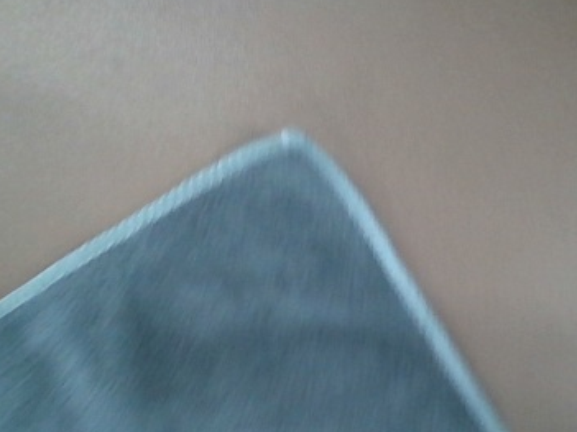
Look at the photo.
please estimate depth for the towel at column 221, row 416
(Unit: cm) Answer in JSON. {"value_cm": 22.4}
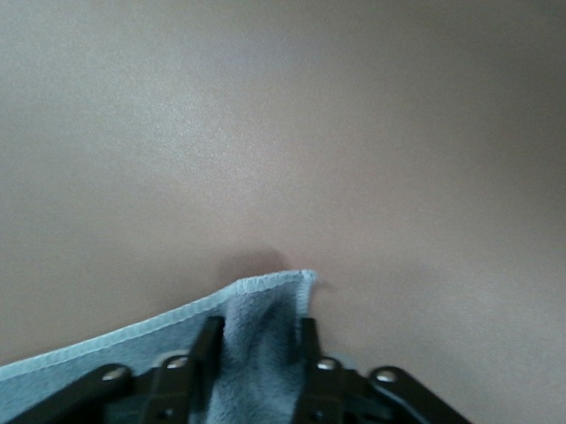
please estimate depth for the towel at column 266, row 299
(Unit: cm) Answer in JSON. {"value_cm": 15.1}
